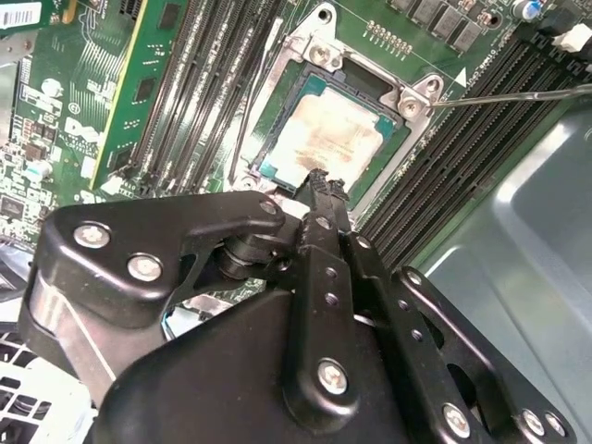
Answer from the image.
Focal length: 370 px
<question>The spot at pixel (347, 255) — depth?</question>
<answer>around 11.8 centimeters</answer>
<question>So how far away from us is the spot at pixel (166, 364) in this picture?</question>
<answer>around 5.7 centimeters</answer>
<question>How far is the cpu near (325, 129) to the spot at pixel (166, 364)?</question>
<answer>around 13.0 centimeters</answer>
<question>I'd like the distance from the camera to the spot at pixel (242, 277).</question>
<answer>around 10.9 centimeters</answer>
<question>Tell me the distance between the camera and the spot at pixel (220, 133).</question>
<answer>around 17.3 centimeters</answer>
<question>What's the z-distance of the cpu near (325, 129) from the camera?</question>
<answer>around 16.5 centimeters</answer>
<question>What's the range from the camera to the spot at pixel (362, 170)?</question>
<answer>around 17.6 centimeters</answer>
